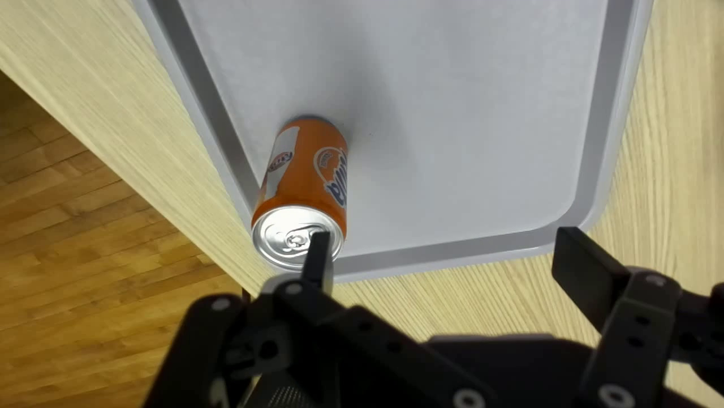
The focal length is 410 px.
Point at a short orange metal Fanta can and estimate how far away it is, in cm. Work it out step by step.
Pixel: (305, 175)
Opposite edges: (260, 193), (347, 193)
Size in the image = 347 − 260 = 87 px
Real size ≈ 5.4 cm
Distance = focal length × real size ÷ size in the image = 410 × 5.4 ÷ 87 = 25.4 cm
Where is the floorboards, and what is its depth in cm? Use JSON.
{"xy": [102, 238], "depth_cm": 135.7}
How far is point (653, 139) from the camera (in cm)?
33.0
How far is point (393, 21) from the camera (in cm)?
26.7
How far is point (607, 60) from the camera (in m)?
0.281
